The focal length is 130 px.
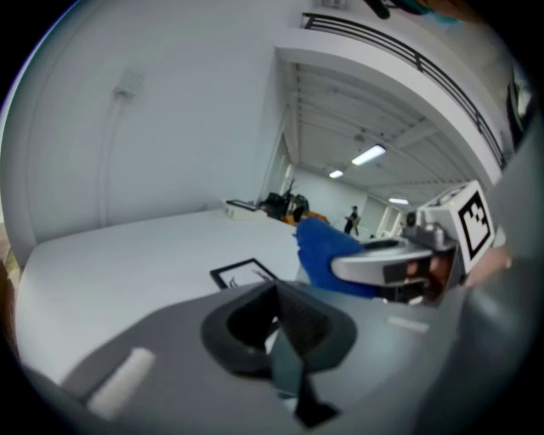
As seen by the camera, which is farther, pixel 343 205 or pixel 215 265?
pixel 343 205

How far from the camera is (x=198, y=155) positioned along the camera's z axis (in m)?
0.634

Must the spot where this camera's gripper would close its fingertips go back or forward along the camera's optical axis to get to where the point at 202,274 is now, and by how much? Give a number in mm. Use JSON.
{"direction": "forward", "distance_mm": 174}

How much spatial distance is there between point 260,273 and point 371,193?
620.7 centimetres

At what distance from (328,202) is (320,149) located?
2.263 meters

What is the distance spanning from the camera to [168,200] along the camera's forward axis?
0.540m

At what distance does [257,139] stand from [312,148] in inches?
116.25

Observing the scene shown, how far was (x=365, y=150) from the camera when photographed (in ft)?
7.905

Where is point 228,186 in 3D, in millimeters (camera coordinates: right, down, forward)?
(-389, -271, 1071)

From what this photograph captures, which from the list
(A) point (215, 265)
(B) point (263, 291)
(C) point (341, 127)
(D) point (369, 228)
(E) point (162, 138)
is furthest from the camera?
(D) point (369, 228)

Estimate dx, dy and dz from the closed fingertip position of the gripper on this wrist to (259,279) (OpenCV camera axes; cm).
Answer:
(-4.3, 11.1, 21.2)

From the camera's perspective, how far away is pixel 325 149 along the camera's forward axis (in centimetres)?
333.8

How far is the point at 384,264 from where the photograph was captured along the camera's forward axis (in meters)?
0.089

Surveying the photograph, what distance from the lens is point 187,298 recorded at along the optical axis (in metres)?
0.208

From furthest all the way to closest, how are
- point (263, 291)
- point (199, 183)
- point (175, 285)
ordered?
point (199, 183)
point (175, 285)
point (263, 291)

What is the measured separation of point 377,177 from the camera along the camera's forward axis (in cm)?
342.4

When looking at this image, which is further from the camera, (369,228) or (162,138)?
(369,228)

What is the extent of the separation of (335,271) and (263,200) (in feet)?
6.698

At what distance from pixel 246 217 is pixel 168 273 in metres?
0.542

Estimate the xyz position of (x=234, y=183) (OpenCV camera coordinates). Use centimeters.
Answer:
(-36.3, -31.5, 115.8)

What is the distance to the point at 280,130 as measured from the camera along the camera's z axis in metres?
1.832

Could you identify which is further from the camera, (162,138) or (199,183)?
(199,183)

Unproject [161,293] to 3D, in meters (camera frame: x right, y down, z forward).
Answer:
(-0.227, 0.156, 0.191)

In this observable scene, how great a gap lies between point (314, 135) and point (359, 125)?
1.264 meters

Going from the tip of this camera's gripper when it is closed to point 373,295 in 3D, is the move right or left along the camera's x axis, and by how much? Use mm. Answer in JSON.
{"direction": "right", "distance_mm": 94}

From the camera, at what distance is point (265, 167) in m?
1.882

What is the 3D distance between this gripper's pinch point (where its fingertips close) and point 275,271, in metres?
0.302
